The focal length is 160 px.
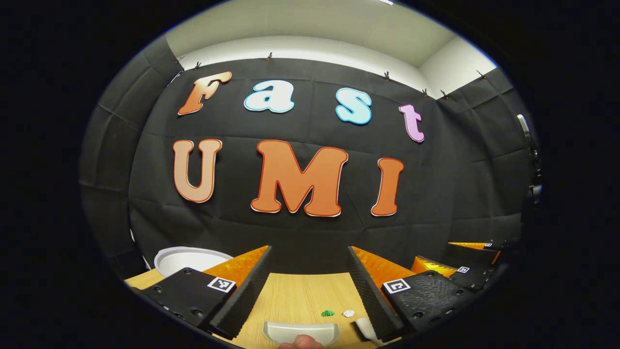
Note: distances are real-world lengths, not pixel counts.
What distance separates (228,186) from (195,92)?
58.6cm

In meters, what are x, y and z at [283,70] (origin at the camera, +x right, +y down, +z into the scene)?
(-0.124, -0.564, 0.553)

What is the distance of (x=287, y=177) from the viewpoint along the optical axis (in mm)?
476

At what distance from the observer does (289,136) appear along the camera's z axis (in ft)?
1.653

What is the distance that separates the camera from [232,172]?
18.18 inches

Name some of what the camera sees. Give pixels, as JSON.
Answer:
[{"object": "pale dustpan", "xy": [298, 329]}, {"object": "green scrap", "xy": [328, 313]}, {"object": "white garbage bin", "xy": [191, 260]}, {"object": "white broom", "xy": [366, 330]}, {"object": "white scrap", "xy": [348, 313]}, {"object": "wooden desk", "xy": [301, 295]}]

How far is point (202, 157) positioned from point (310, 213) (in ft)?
1.453

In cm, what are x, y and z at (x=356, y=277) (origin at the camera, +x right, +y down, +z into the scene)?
(3.6, 9.0, 9.1)

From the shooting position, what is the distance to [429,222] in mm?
552

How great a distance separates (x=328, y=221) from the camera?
19.52 inches

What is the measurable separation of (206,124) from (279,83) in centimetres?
36.2

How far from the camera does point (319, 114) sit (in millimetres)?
536

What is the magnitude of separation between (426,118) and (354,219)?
72.2cm

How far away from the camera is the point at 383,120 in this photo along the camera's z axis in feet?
1.867

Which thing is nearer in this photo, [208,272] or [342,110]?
[208,272]

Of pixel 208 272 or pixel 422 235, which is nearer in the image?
pixel 208 272

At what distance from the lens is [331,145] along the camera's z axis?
51.8 cm
